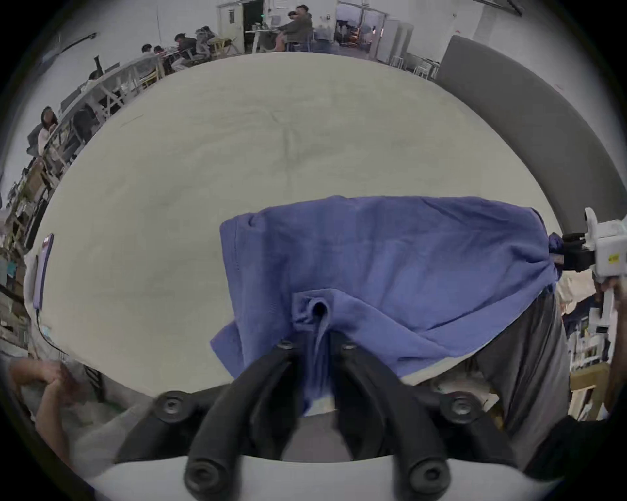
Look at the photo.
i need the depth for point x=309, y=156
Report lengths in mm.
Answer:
Maybe 195mm.
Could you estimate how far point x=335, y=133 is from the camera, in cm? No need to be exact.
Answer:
It's about 22cm away.
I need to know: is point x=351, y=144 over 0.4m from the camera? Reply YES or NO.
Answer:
NO
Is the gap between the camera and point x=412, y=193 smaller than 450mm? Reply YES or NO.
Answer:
YES
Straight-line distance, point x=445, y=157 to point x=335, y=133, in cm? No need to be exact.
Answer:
I'd say 20cm.
